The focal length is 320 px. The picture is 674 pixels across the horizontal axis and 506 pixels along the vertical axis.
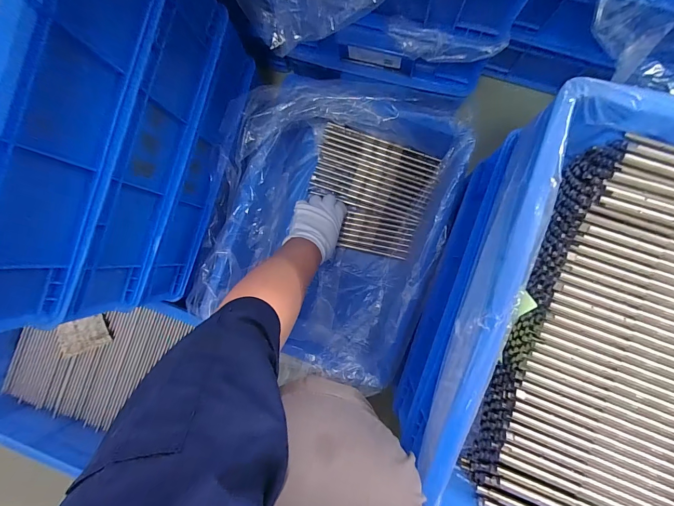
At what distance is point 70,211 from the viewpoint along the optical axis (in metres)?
0.295

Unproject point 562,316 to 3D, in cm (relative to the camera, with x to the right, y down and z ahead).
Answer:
(21.4, 6.0, 30.6)

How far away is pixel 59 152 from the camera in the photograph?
0.870ft

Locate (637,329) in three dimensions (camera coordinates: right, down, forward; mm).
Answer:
(275, 70, 295)

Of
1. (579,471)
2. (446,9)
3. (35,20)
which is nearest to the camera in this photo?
(35,20)

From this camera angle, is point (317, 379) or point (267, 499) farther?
point (317, 379)

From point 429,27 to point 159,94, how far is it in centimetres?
30.9

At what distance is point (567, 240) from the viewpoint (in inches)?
12.35

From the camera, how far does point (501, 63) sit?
54.8cm

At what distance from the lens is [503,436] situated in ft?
1.002

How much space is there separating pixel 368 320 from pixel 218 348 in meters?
0.294

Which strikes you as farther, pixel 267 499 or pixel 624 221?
pixel 624 221

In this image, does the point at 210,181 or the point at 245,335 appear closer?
the point at 245,335

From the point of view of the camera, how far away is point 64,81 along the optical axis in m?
0.253

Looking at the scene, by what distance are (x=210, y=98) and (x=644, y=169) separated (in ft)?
1.558

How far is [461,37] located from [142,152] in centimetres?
38.4

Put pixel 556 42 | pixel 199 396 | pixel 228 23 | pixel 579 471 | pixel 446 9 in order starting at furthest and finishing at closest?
pixel 556 42 > pixel 228 23 > pixel 446 9 > pixel 579 471 > pixel 199 396

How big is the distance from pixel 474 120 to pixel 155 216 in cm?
55.2

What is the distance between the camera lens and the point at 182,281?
0.508m

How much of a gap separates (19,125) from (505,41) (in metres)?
0.467

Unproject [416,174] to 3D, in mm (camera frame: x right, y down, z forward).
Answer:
(141, -140, 573)

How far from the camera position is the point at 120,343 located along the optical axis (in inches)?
23.15

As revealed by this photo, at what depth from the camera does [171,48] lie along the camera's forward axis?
337mm
